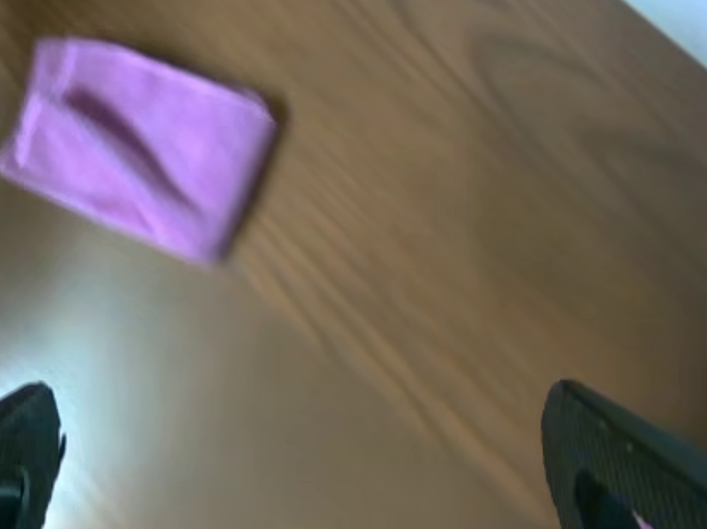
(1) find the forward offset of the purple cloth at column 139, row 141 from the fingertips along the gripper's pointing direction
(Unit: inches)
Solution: About 10.8 inches, forward only.
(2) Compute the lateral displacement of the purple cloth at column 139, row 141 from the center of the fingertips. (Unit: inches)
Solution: Just about 3.9 inches to the left.
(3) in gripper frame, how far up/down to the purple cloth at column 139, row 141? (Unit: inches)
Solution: Move the gripper 1.2 inches down.
